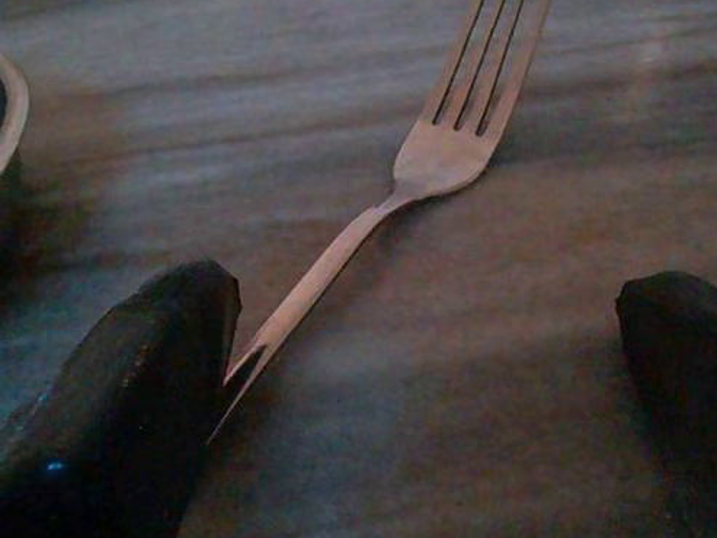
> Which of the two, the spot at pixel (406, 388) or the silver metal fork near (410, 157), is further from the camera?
The silver metal fork near (410, 157)
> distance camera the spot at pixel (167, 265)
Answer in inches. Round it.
5 inches
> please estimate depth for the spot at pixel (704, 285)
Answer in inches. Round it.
3 inches
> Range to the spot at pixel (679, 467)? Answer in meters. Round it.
0.08 meters
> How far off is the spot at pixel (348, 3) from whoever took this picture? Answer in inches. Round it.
8 inches
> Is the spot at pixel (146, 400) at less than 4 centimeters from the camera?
No
